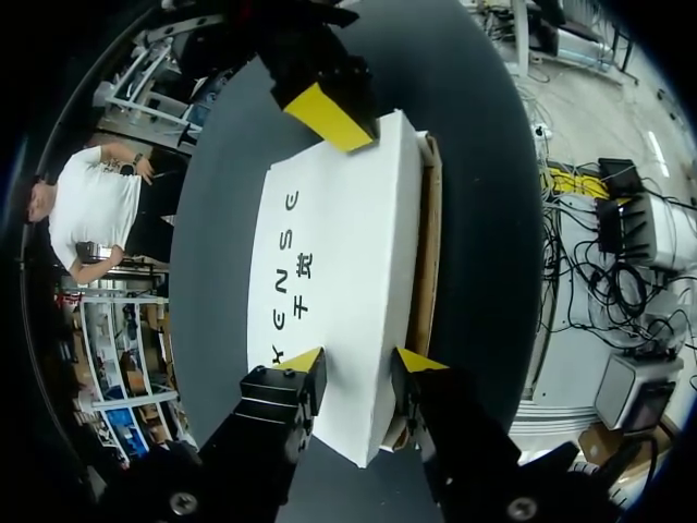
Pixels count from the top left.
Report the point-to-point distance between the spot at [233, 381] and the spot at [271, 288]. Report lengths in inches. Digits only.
9.3
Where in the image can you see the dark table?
[219, 274]
